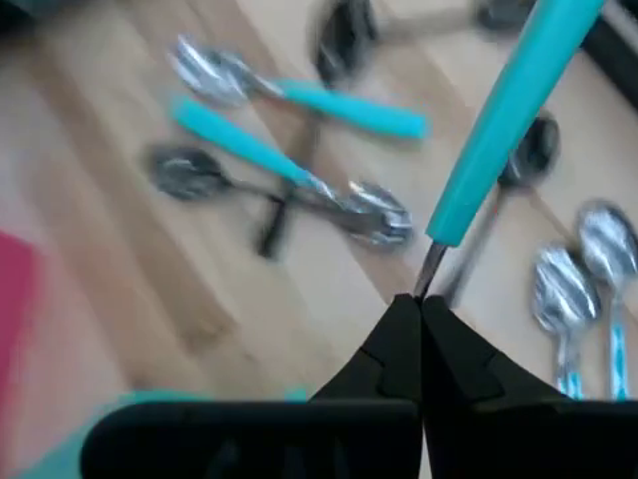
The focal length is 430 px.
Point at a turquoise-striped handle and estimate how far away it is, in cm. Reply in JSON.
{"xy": [560, 21], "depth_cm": 8.7}
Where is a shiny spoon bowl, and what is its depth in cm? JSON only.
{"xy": [565, 300], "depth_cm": 27.8}
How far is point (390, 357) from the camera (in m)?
0.071
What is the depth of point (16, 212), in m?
0.317
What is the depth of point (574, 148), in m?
0.307
